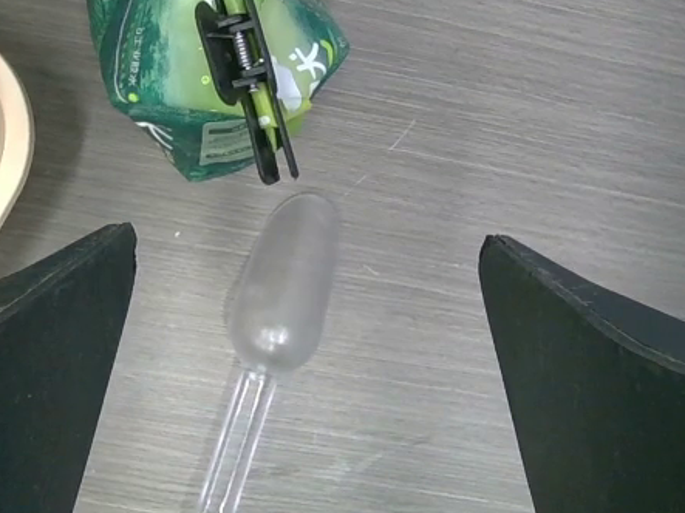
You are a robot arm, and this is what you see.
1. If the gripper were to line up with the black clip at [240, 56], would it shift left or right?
left
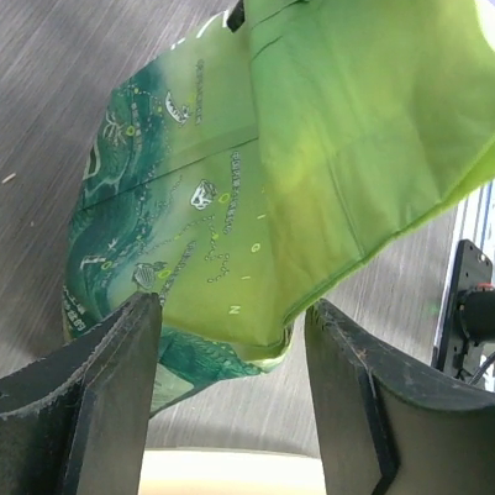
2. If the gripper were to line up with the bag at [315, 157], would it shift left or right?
right
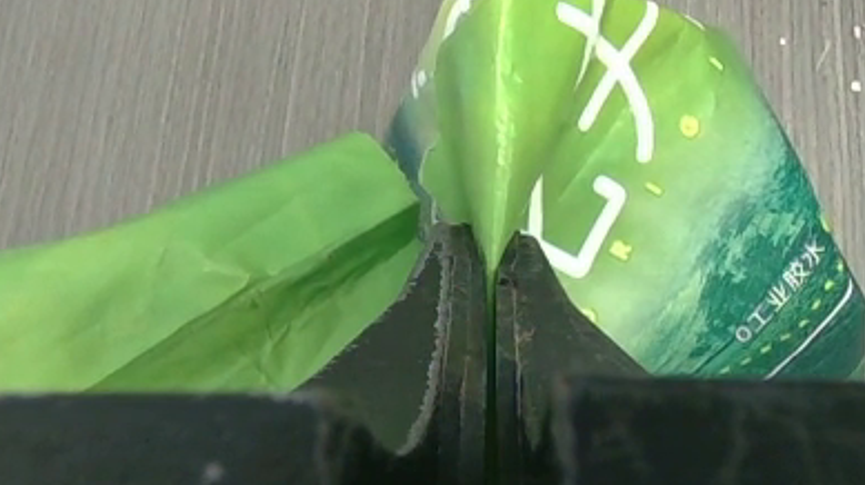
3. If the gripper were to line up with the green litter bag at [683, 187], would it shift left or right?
right
